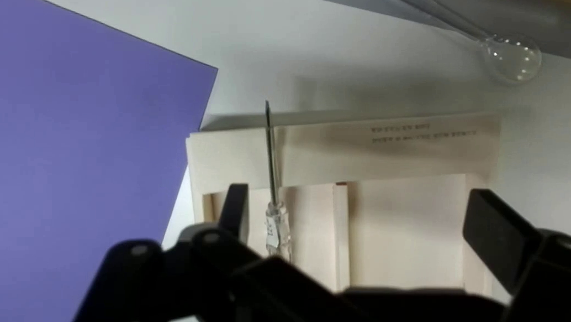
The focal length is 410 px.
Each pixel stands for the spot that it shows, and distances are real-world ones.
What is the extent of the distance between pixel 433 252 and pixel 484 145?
0.277 feet

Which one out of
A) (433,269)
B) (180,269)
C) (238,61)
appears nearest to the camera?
(180,269)

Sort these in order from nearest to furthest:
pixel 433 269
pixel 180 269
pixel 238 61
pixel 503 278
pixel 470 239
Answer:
pixel 180 269, pixel 503 278, pixel 470 239, pixel 238 61, pixel 433 269

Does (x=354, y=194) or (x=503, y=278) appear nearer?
(x=503, y=278)

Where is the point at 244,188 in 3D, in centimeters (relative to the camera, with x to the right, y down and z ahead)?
(-1.5, 1.0, 14.9)

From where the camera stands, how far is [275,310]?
0.273ft

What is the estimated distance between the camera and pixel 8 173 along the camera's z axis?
256 mm

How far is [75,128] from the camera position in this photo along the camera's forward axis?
25.4 centimetres

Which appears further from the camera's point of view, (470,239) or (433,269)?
(433,269)

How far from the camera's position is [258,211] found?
26.8 centimetres

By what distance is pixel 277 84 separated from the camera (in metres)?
0.26

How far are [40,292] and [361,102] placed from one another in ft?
0.82

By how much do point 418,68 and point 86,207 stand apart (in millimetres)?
233

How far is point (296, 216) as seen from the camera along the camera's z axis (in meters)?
0.27

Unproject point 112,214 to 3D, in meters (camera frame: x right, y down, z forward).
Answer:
(-0.114, 0.035, 0.266)

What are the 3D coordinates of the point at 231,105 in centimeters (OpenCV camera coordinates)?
(-3.5, -3.5, 25.9)

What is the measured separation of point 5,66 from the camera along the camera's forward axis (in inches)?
9.58

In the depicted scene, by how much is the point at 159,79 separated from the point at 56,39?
0.212 feet

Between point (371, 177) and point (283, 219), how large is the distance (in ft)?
0.19

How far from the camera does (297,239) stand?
0.897ft

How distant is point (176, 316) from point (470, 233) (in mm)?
112

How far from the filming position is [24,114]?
250 millimetres

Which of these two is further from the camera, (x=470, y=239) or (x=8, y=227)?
(x=8, y=227)
